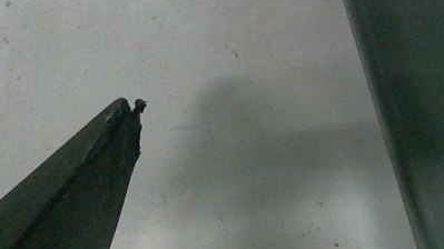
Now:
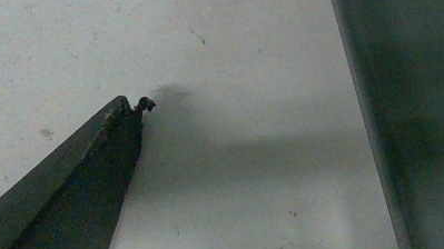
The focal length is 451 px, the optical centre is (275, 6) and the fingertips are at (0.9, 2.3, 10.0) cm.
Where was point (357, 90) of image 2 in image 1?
[372, 94]
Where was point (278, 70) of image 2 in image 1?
[302, 79]
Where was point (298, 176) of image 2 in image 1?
[322, 169]
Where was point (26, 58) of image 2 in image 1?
[83, 71]
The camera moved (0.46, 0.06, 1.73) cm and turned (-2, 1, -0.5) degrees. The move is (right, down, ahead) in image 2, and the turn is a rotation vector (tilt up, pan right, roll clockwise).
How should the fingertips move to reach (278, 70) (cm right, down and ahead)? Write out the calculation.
In image 1: (302, 79)
Lens distortion: small
Corrected for the turn = (302, 79) rotated by (2, -1, 0.5) degrees = (293, 63)
Shift in x = 293 − 278 = 15 px
Pixels from centre = 293 − 275 = 18 px
Depth = (focal length × move right − pixels from centre × move ahead) ÷ shift = (451 × 0.46 − 18 × 1.73) ÷ 15 = (207.46 − 31.14) ÷ 15 = 176.32 ÷ 15 = 11.8 cm
Right of the camera = (x − centre x) × depth ÷ focal length = (278 − 275) × 11.8 ÷ 451 = 0.1 cm
Down from the camera = (y − centre y) × depth ÷ focal length = (70 − 6) × 11.8 ÷ 451 = 1.7 cm
From the fingertips = (right, down, depth) − fingertips = (0.1, 1.7, 11.8) − (0.9, 2.3, 10.0) = (-0.8, -0.6, 1.8) cm
Between the fingers? no
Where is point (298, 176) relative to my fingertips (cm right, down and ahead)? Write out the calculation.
In image 1: (322, 169)
Lens distortion: small
Corrected for the turn = (322, 169) rotated by (2, -1, 0.5) degrees = (312, 152)
Shift in y = 152 − 176 = -24 px
Pixels from centre = 152 − 6 = 146 px
Depth = (focal length × move down − pixels from centre × move ahead) ÷ shift = (451 × 0.06 − 146 × 1.73) ÷ (-24) = (27.06 − 252.58) ÷ (-24) = -225.52 ÷ (-24) = 9.4 cm
Right of the camera = (x − centre x) × depth ÷ focal length = (298 − 275) × 9.4 ÷ 451 = 0.5 cm
Down from the camera = (y − centre y) × depth ÷ focal length = (176 − 6) × 9.4 ÷ 451 = 3.5 cm
From the fingertips = (right, down, depth) − fingertips = (0.5, 3.5, 9.4) − (0.9, 2.3, 10.0) = (-0.4, 1.2, -0.6) cm
Between the fingers? yes
